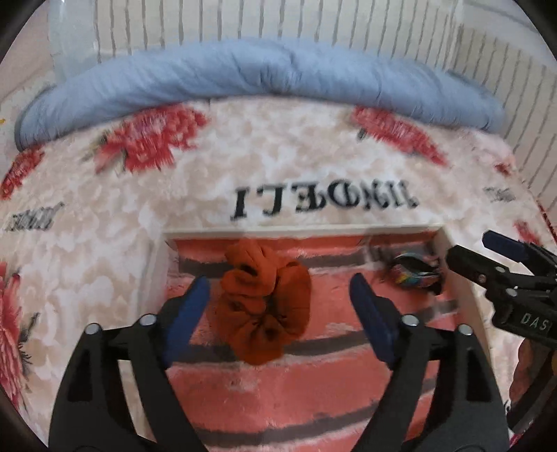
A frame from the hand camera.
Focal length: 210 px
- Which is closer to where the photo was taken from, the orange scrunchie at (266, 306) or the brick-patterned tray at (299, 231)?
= orange scrunchie
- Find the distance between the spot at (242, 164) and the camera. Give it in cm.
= 29.5
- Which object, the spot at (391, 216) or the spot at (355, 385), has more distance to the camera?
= spot at (391, 216)
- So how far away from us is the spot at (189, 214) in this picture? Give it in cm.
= 23.0
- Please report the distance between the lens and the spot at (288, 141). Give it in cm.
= 34.3
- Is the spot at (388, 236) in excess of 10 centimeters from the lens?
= Yes
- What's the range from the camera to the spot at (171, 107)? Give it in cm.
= 41.4
